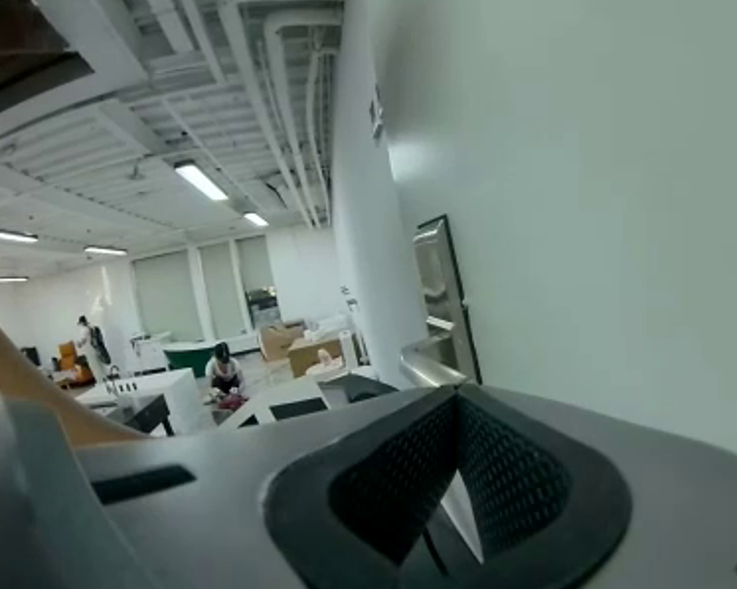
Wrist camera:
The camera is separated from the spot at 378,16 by 0.31 m.
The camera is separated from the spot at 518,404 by 0.09 m.
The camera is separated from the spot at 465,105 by 0.18 m.
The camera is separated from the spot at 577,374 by 0.14 m.
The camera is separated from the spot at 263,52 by 1.28 m.
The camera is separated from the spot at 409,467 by 0.09 m.
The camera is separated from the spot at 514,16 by 0.11 m.
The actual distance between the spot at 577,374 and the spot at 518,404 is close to 0.09 m.
